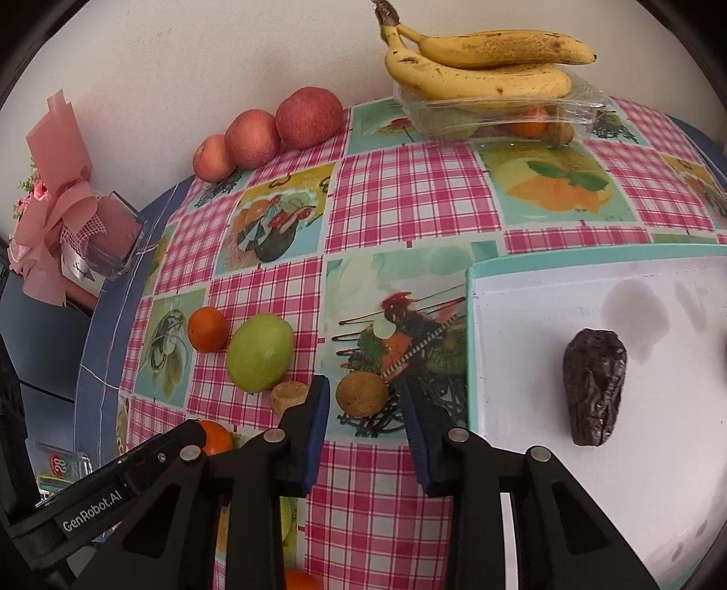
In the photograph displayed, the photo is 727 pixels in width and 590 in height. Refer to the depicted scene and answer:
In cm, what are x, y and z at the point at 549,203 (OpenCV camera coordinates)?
(12.8, -7.4, 14.9)

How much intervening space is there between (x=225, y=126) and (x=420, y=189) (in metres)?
0.345

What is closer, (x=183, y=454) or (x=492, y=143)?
(x=183, y=454)

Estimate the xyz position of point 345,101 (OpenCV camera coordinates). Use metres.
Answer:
(-0.022, -0.277, 0.290)

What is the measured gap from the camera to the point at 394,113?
0.258 metres

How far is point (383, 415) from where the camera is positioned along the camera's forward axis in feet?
0.474

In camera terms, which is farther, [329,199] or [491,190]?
[329,199]

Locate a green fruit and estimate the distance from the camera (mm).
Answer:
(260, 352), 149 mm

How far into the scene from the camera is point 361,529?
0.395 feet

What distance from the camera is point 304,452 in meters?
0.073

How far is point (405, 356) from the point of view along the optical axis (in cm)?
15.3

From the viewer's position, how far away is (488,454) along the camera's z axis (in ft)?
0.218

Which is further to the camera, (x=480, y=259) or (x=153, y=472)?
(x=480, y=259)

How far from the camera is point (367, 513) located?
124 mm

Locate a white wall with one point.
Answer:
[182, 68]

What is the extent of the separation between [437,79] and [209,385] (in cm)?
29.1

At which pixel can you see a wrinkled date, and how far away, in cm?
(593, 386), 8.5 cm

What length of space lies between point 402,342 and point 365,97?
323 mm

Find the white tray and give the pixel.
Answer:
(640, 484)

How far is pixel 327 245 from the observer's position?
0.199 meters

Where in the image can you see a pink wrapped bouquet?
(59, 218)

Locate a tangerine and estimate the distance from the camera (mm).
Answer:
[208, 329], 182 mm

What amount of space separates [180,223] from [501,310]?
39.1cm
